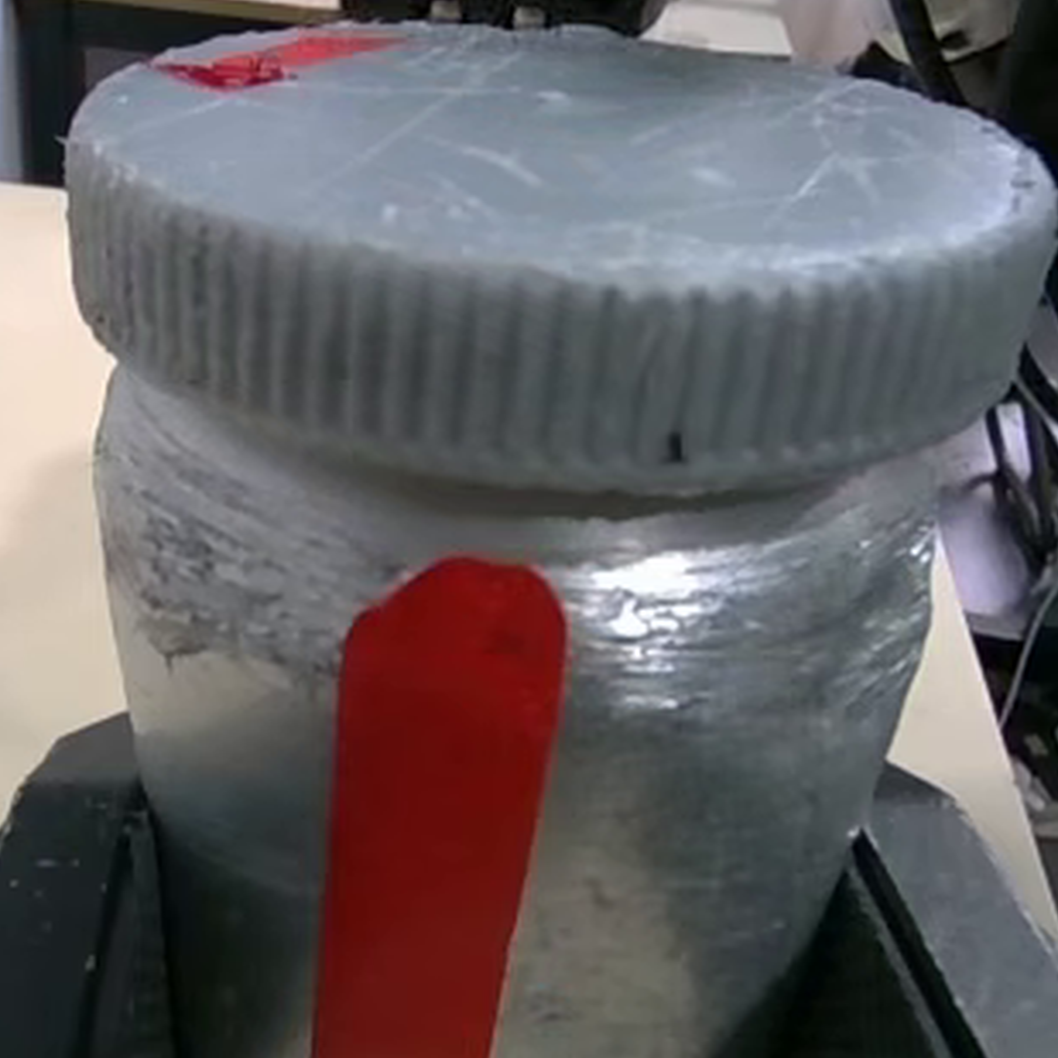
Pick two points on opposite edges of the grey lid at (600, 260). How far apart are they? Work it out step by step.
True span ≈ 4.4 cm
Endpoints: (73, 240), (1042, 278)
Span in pixels = √((1042 − 73)² + (278 − 240)²) = 970 px
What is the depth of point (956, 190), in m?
0.062
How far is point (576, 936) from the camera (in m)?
0.064
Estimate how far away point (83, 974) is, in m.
0.064
